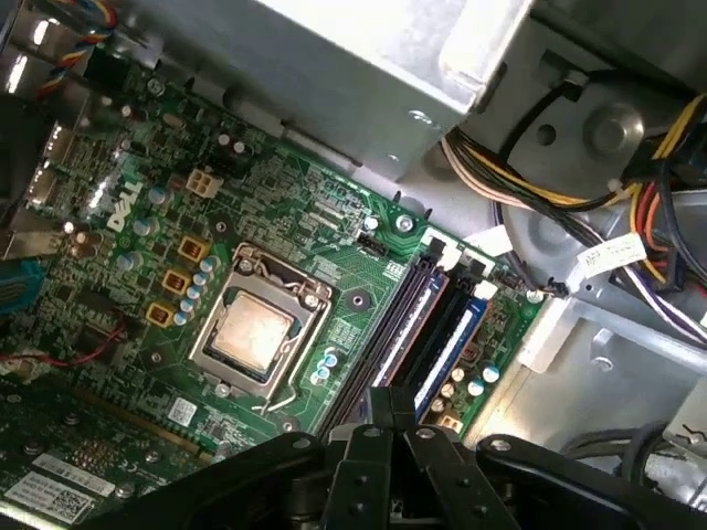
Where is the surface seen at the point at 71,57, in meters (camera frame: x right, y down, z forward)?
(-0.109, -0.082, 0.166)

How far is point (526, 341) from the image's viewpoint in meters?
0.223

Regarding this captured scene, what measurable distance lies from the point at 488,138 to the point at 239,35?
5.89 inches

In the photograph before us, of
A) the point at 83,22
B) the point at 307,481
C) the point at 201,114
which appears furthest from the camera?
the point at 201,114

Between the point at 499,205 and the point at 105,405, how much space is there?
0.219m

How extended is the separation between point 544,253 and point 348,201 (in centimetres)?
10.2

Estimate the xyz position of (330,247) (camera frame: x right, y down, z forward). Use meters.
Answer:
(-0.011, -0.010, 0.210)

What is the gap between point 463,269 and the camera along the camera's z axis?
196 millimetres

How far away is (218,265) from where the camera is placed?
0.210 metres

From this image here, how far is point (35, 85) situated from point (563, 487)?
0.211 meters

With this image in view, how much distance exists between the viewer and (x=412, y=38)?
6.3 centimetres

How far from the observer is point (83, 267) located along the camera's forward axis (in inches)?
8.42

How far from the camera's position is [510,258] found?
207 mm

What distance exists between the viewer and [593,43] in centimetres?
19.9

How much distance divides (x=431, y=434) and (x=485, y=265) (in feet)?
0.315

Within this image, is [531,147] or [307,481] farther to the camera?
[531,147]

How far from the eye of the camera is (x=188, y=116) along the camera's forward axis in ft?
0.666

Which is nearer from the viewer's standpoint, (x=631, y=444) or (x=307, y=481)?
(x=307, y=481)

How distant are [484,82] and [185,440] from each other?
0.725 feet

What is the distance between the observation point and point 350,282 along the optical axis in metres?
0.212

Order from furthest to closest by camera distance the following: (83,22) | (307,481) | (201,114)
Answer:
(201,114) → (83,22) → (307,481)

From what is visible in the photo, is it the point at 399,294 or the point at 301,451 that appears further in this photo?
the point at 399,294

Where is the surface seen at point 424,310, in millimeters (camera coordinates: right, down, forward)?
(31, 18, 193)
